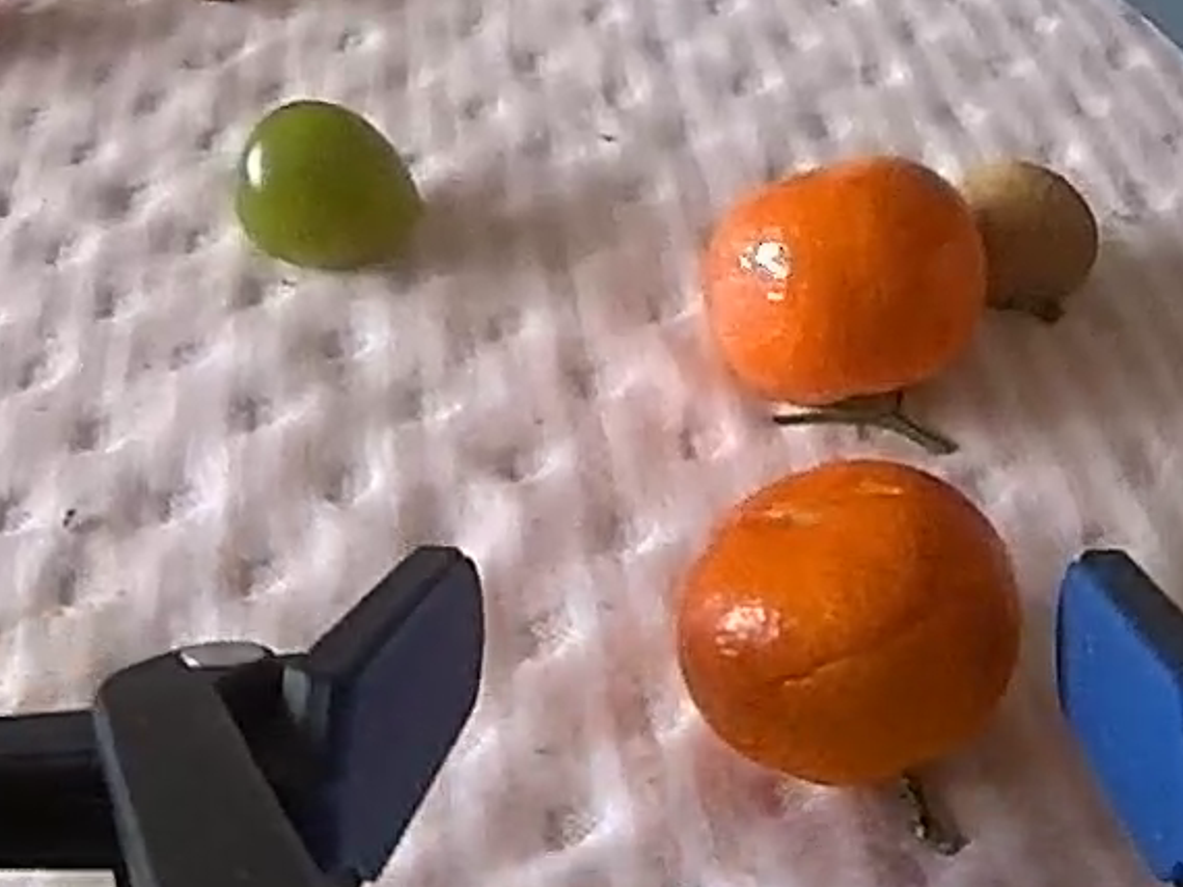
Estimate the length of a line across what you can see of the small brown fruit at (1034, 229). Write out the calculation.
Actual size ≈ 2.5 cm
Opposite edges: (1019, 160), (1054, 316)
Size in the image = √((1054 − 1019)² + (316 − 160)²) = 160 px
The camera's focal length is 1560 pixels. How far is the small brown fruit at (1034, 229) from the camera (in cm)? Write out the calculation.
Distance from the camera = focal length × actual size ÷ size in the image = 1560 × 2.5 ÷ 160 = 24.4 cm
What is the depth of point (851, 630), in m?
0.16
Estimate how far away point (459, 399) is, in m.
0.23
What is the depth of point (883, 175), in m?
0.22
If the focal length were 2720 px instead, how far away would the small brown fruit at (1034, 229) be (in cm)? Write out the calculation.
Distance from the camera = focal length × actual size ÷ size in the image = 2720 × 2.5 ÷ 160 = 42.5 cm
